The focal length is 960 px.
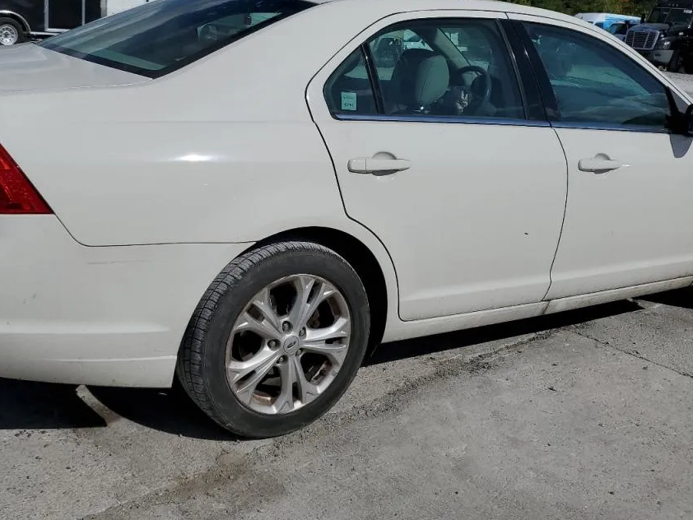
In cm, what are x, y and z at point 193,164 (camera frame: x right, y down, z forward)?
(-50, -31, 309)

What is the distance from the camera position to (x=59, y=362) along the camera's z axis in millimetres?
3080

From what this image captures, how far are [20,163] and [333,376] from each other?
141 centimetres

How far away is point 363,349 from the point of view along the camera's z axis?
368 cm

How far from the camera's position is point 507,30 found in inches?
162

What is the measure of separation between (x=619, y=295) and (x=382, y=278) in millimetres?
1566

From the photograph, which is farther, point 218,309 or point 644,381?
point 644,381

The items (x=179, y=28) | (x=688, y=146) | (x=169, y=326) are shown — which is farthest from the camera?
(x=688, y=146)

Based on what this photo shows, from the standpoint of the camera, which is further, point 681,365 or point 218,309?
point 681,365

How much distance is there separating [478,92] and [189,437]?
182cm

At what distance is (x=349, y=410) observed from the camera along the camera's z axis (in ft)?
12.8

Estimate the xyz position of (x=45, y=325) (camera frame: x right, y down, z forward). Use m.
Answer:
(-0.95, 0.21, 3.01)

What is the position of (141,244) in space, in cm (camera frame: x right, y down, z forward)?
(-66, -5, 305)

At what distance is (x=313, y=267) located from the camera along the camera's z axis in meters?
3.40

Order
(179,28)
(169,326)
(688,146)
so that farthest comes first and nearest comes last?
(688,146), (179,28), (169,326)

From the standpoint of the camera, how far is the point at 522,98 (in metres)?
4.08

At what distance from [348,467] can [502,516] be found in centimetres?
57

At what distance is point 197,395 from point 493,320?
4.81ft

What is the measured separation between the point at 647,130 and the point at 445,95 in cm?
119

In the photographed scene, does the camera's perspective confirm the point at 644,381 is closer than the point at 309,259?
No

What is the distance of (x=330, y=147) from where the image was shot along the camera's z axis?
340 centimetres

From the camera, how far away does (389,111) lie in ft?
12.0

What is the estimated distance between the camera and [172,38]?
369 cm
